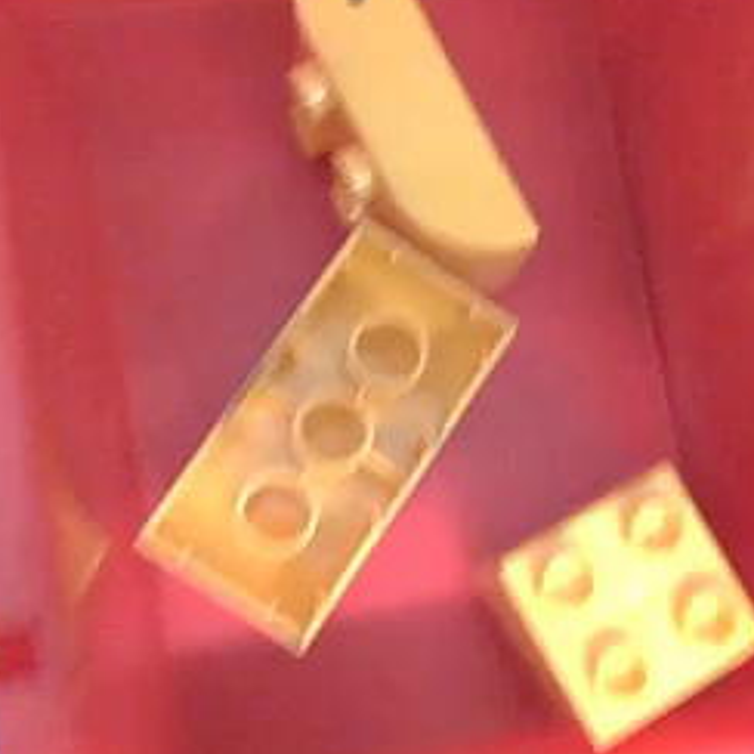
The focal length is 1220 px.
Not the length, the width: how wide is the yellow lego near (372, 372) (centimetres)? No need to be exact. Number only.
3
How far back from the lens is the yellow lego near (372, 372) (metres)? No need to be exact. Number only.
0.20
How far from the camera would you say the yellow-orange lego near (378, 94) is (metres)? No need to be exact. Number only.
0.20
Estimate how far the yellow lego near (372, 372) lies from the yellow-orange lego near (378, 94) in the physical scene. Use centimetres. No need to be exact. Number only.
4
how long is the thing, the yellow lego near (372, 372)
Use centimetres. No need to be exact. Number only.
6
